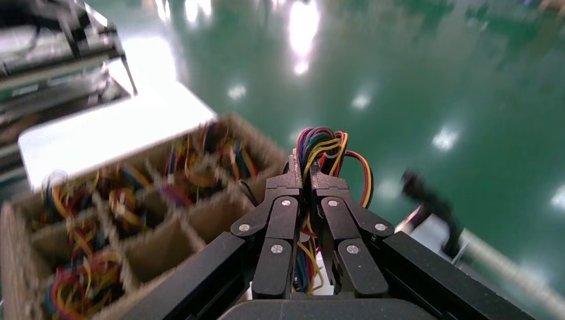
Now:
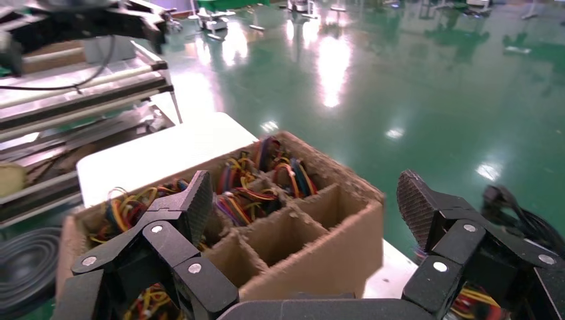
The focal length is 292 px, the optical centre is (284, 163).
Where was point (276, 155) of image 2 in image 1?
[222, 138]
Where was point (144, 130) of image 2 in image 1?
[96, 99]
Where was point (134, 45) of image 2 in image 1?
[80, 6]
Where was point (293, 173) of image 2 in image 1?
[234, 160]
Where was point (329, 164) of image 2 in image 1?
[271, 146]
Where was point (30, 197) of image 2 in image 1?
out of view
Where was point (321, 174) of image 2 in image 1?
[263, 155]
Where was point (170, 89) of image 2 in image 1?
[122, 57]
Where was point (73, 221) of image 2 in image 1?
[11, 211]
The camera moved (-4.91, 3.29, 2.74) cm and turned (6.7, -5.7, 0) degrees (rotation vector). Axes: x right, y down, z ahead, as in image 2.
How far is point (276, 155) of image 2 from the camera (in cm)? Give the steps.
Match in image 1: (222, 138)
Lens distortion: small
With the camera's turn undone = (222, 138) rotated by (-6.7, 5.7, 0) degrees = (252, 172)
Parallax in x = 252 − 276 = -24 px
Pixels from centre = 252 − 284 = -32 px
Depth = (focal length × move right − pixels from centre × move ahead) ÷ parallax = (292 × (-4.91) − (-32) × 2.74) ÷ (-24) = (-1433.72 − (-87.68)) ÷ (-24) = -1346.04 ÷ (-24) = 56.1 cm
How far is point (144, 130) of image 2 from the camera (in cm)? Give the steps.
Match in image 1: (96, 99)
Lens distortion: small
With the camera's turn undone = (96, 99) rotated by (-6.7, 5.7, 0) degrees = (138, 137)
Parallax in y = 137 − 130 = 7 px, too small to triangulate
Estimated depth ≈ 173.5 cm
